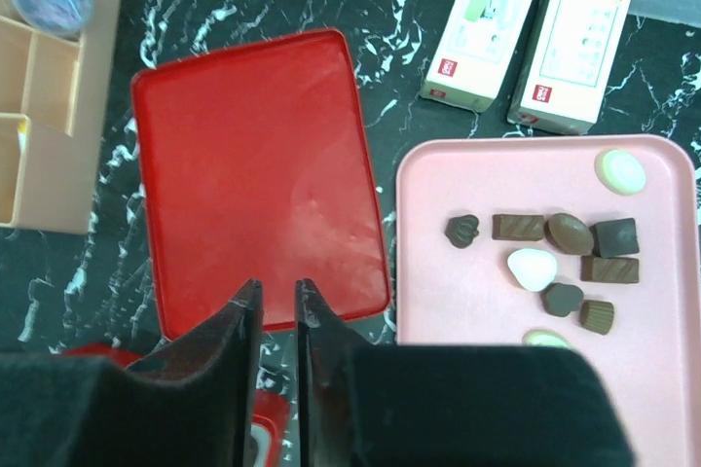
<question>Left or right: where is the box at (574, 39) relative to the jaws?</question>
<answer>Right</answer>
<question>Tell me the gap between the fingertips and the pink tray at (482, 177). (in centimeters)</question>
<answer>About 26.1 centimeters</answer>
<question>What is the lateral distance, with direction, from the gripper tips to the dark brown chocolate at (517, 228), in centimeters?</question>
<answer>17.9 centimeters right</answer>
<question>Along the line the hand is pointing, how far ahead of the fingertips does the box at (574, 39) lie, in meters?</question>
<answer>About 0.228 meters</answer>
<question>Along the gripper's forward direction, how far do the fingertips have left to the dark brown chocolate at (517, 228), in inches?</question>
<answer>About 5.1 inches</answer>
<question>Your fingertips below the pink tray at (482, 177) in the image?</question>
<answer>Yes</answer>
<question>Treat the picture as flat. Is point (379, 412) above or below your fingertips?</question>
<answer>Below</answer>
